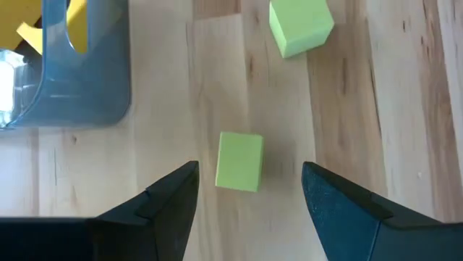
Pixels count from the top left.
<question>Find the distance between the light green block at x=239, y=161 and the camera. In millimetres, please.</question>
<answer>It's 148 millimetres away.</answer>
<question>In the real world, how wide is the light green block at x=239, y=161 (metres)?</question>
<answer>About 0.028 metres across.</answer>
